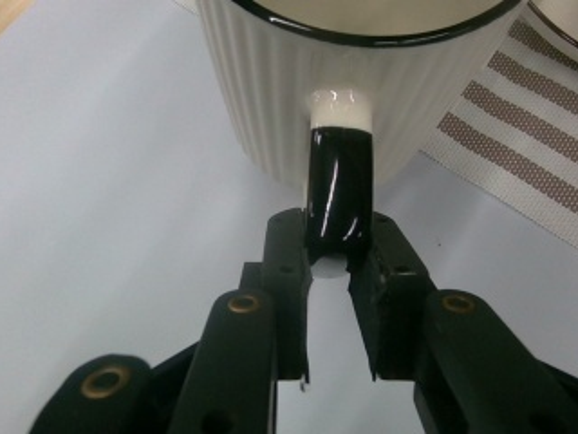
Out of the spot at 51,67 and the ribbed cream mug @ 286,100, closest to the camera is the ribbed cream mug @ 286,100.
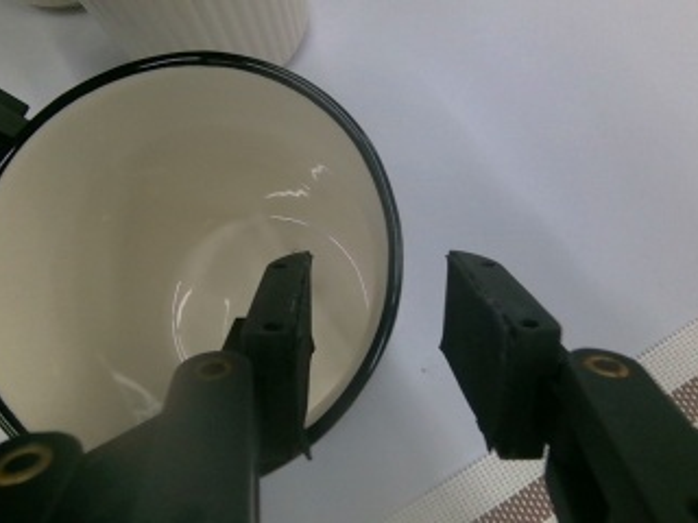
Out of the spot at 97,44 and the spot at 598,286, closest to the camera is the spot at 598,286.
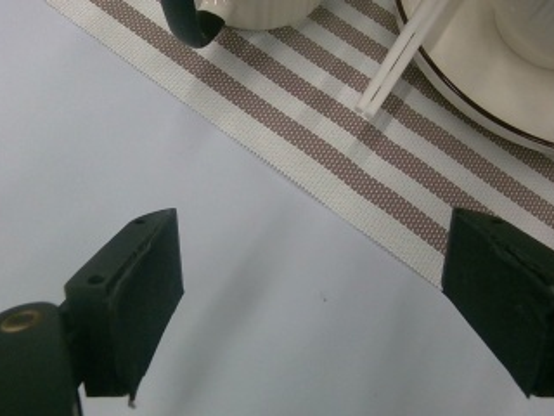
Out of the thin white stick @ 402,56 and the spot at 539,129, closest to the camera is the thin white stick @ 402,56.
